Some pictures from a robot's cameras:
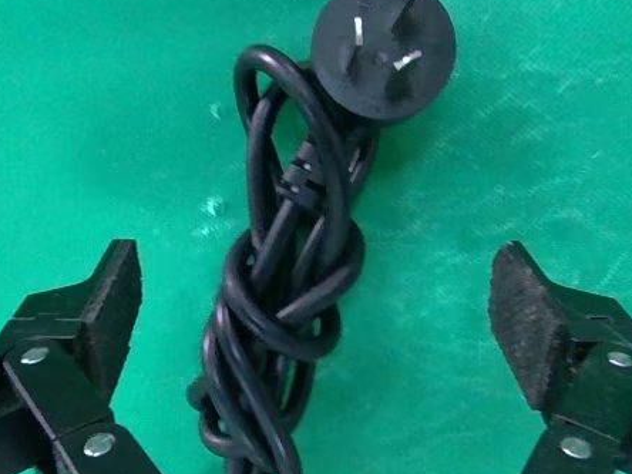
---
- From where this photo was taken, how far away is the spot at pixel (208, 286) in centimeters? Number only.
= 20.5
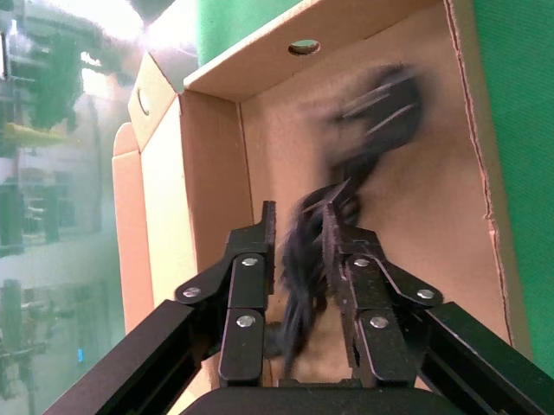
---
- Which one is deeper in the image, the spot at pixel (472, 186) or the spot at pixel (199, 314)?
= spot at pixel (472, 186)
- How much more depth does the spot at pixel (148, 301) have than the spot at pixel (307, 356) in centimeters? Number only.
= 12.9
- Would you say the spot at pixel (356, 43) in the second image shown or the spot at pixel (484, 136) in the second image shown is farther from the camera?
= spot at pixel (356, 43) in the second image shown
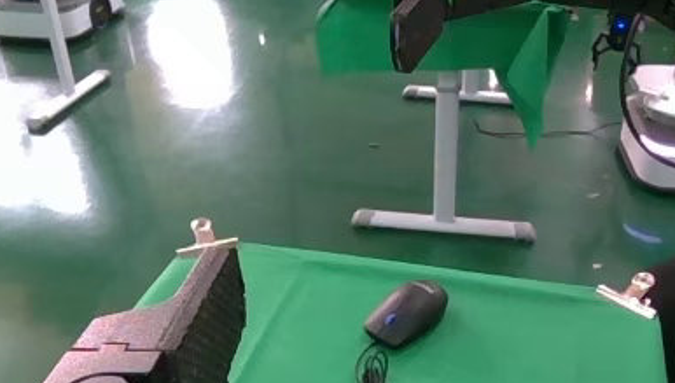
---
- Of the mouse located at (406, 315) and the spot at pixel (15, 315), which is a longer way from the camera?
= spot at pixel (15, 315)
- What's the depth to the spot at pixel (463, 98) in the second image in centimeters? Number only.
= 18.9
